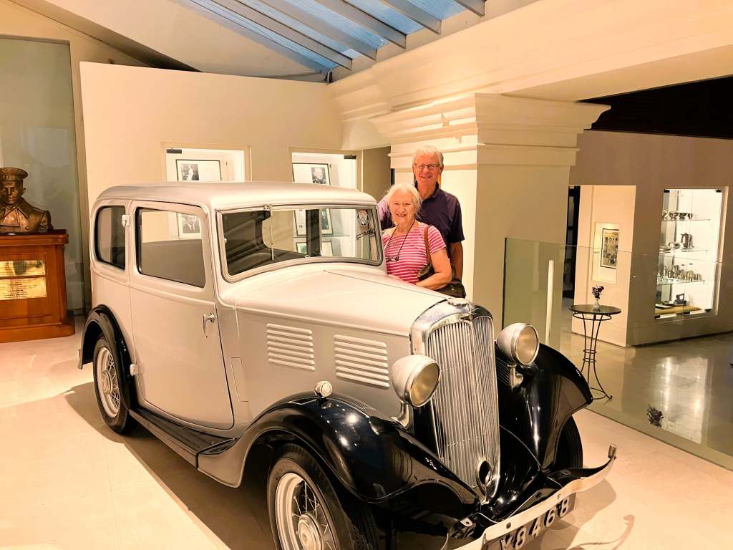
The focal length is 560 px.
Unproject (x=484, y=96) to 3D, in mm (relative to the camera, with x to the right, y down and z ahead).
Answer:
(838, -1271, 4008)

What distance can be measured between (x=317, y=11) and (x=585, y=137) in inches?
144

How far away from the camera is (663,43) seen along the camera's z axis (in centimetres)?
290

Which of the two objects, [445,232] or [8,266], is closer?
[445,232]

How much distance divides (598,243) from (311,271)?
5.93m

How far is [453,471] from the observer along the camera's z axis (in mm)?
2068

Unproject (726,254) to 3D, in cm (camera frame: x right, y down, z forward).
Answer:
(492, -28, 769)

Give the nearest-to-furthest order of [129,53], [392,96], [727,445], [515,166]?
[727,445]
[515,166]
[392,96]
[129,53]

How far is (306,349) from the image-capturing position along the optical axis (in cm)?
237

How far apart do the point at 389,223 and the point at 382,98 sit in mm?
2381

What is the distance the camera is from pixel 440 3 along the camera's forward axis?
419 cm

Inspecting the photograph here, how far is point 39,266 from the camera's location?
219 inches

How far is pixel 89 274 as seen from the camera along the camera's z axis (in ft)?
22.5

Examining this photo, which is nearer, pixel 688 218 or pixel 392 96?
pixel 392 96

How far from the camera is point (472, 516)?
1.87m

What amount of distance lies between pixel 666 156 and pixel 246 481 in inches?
267

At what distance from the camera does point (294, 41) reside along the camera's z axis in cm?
568

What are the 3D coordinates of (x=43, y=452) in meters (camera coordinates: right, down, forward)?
(-1.84, 1.01, 3.20)

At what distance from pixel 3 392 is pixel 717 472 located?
183 inches

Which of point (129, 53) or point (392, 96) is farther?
point (129, 53)

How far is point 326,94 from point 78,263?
12.0ft

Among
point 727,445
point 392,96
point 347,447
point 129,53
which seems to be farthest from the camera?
point 129,53

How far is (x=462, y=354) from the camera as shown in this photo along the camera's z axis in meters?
2.16
